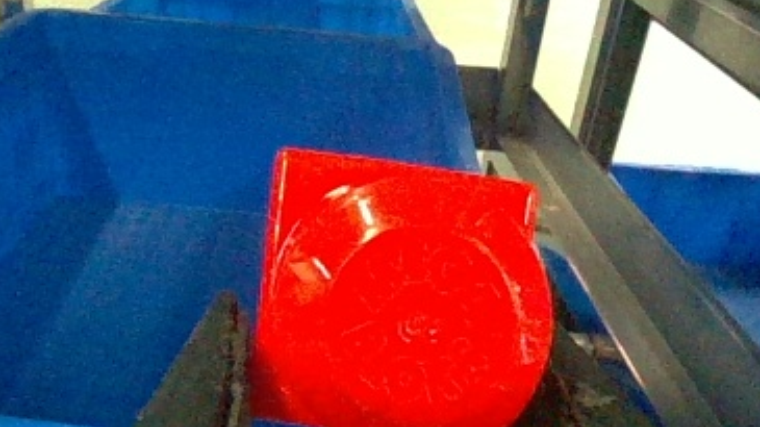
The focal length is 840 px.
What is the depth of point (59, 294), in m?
0.59
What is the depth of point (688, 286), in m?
0.61
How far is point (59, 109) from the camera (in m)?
0.67
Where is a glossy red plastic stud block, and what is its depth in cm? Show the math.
Location: (404, 294)
Opposite edges: (260, 294), (552, 328)
Size in the image = √((552 − 260)² + (328 − 294)²) = 294 px
Physical size ≈ 2.9 cm
Distance = focal length × physical size / size in the image = 840 × 2.9 / 294 = 8.3 cm
